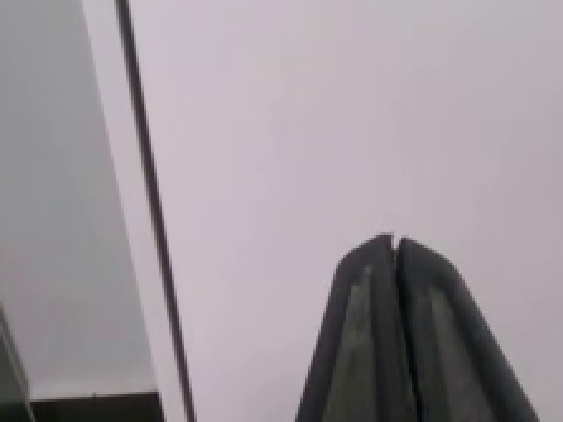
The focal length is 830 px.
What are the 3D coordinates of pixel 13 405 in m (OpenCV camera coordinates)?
(-0.229, 0.168, 0.704)

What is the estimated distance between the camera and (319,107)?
289 mm

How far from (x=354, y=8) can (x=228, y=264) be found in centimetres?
11.0

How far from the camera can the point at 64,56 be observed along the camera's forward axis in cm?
57.3

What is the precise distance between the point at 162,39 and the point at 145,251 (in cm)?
8.5

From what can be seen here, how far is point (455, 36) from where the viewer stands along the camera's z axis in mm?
277

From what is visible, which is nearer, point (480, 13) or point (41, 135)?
point (480, 13)

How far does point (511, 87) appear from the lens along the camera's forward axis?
0.29 m

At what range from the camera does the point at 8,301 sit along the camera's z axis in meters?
0.69

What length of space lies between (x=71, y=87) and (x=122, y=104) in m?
0.32

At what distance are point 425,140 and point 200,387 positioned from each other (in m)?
0.15

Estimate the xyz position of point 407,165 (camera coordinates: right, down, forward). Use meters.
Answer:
(0.047, -0.016, 0.303)

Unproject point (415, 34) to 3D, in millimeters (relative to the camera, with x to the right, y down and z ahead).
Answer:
(45, -57, 276)

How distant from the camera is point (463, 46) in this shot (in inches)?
10.98

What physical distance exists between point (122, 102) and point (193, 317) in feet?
0.32

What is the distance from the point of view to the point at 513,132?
0.30 metres

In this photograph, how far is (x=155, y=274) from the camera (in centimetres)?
32.5

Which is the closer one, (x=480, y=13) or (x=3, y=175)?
(x=480, y=13)

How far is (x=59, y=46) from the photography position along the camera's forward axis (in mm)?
569

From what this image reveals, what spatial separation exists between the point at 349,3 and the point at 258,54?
34 millimetres

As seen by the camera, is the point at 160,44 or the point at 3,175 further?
the point at 3,175
